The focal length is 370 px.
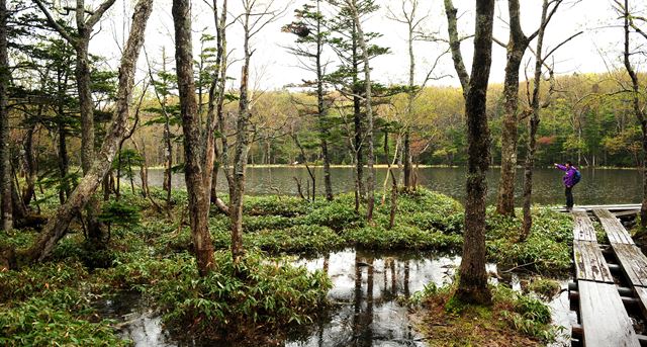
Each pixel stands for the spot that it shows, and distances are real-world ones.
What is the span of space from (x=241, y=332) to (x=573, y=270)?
866 centimetres

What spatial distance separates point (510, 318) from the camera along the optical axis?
6.30 metres

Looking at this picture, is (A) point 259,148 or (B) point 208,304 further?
(A) point 259,148

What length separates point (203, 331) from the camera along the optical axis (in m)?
6.30

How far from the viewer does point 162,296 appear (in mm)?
6953

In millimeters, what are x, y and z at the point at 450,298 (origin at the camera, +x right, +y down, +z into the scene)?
(2329, 2301, 6859)

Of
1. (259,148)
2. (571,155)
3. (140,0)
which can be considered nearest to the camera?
(140,0)

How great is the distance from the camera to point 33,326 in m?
4.90

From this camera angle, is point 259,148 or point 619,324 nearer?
point 619,324

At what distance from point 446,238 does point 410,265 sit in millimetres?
2823

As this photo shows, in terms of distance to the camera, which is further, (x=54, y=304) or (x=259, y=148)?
(x=259, y=148)

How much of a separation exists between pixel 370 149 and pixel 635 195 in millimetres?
26298

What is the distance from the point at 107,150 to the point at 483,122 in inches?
309

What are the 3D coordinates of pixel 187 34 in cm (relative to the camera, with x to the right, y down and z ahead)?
(-238, -243, 655)

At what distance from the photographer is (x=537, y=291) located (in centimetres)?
851

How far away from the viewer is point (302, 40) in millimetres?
19672

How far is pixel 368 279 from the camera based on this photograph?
31.7 feet

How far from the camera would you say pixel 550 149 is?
2227 inches

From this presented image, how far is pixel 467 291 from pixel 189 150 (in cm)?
550

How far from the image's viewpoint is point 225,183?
43062mm

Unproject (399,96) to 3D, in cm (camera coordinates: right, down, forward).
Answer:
(500, -503, 2448)

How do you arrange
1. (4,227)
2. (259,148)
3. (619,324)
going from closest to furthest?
1. (619,324)
2. (4,227)
3. (259,148)

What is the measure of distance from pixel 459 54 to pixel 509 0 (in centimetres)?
568
